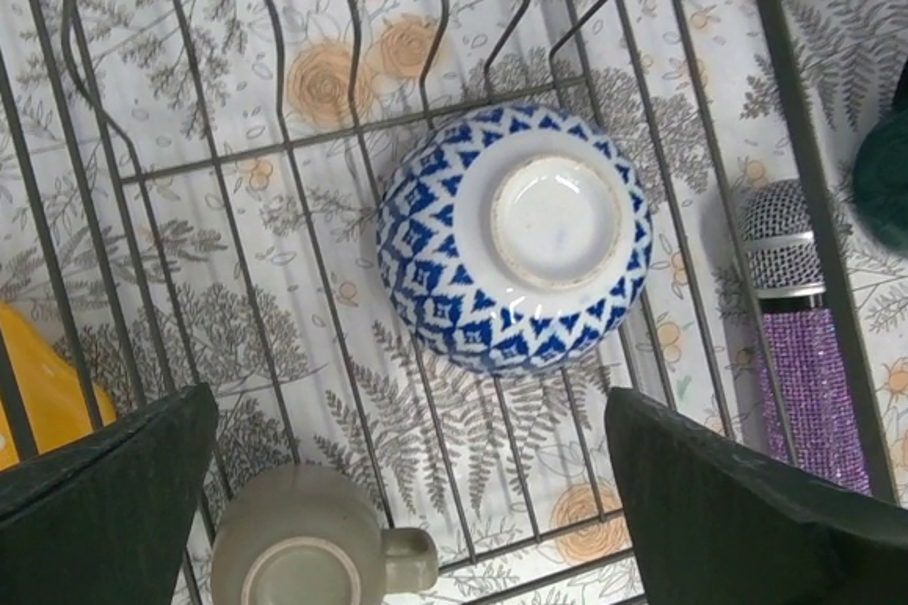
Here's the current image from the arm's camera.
Horizontal move in the image needed to bring the bowl at x=515, y=239 to the cup at x=301, y=568: left.
Vertical direction of the cup at x=301, y=568 from the bowl at x=515, y=239 in the frame: down
